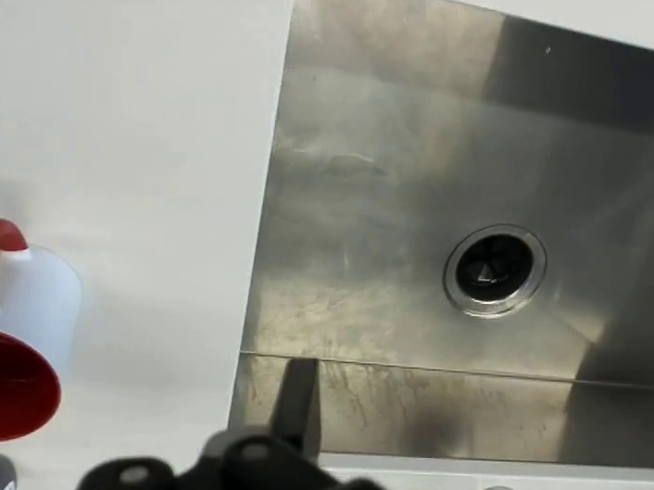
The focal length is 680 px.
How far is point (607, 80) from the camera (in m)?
0.647
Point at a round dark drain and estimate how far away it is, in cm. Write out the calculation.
Position in the image: (494, 275)
Edges: (446, 270), (544, 270)
Apparent size = 544 - 446 = 98 px
Physical size ≈ 11.4 cm
Distance = focal length * physical size / apparent size = 680 * 11.4 / 98 = 79.1 cm
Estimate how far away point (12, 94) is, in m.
0.416
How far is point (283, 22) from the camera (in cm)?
41.5
